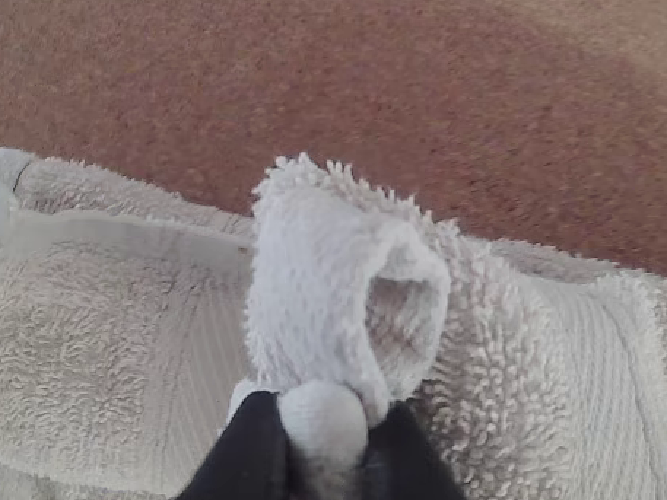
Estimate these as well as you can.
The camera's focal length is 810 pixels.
Which of the spot at (120,92) and the spot at (453,440) is at the front, depth-wise?
The spot at (453,440).
Find the distance between the spot at (247,57) and the camera.
8.2 inches.
What is the distance between the spot at (473,158) and the spot at (191,150), measured point to point?
2.9 inches.
What's the camera depth reading for the spot at (410,175)?
7.9 inches.
Length of the straight line joining the spot at (453,440) and the spot at (120,92)?
5.8 inches.
Checking: how far is the spot at (191,150) from my camera right now?
8.2 inches.
What's the range from the camera to the spot at (517,165)?
7.8 inches.
Please compute the straight-line distance between the spot at (247,57) and the spot at (517,165).
3.0 inches.
